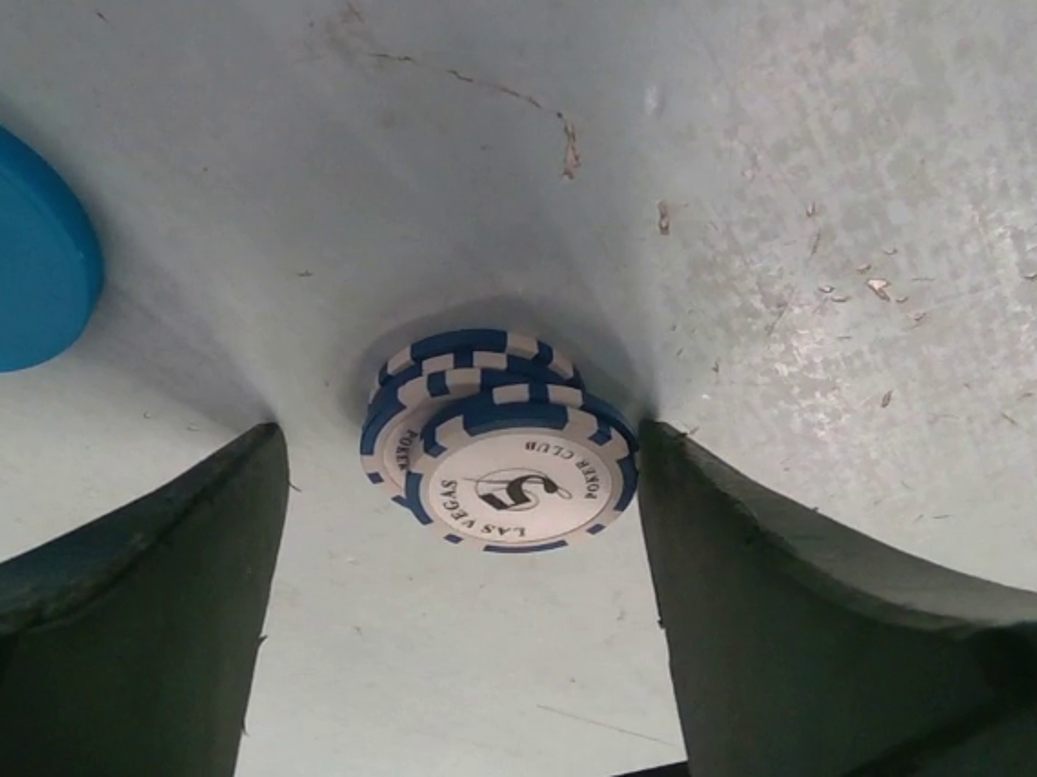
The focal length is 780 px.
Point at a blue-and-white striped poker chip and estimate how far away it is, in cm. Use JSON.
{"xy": [519, 477], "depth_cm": 13.2}
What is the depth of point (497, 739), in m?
0.262
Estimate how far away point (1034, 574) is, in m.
0.188
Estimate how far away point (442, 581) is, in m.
0.189
